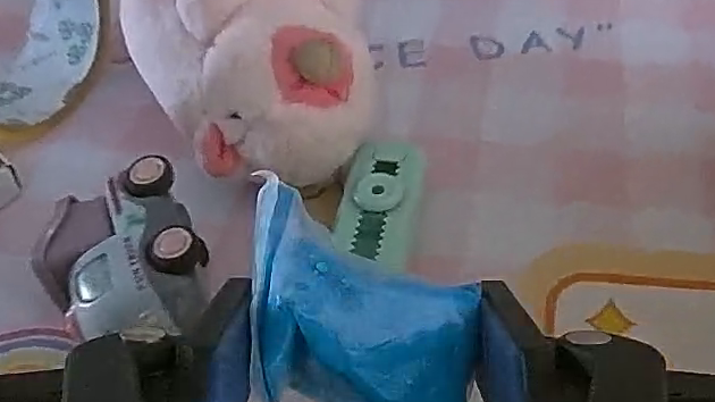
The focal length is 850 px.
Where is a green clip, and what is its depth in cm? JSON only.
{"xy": [384, 212], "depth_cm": 26.0}
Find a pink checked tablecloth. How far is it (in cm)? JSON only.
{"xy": [562, 118], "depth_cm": 30.9}
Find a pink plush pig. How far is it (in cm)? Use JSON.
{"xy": [255, 50], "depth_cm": 25.6}
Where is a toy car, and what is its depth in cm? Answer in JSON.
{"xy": [129, 252], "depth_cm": 22.3}
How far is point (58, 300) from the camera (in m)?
0.23
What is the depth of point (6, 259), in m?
0.27
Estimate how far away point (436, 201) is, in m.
0.28
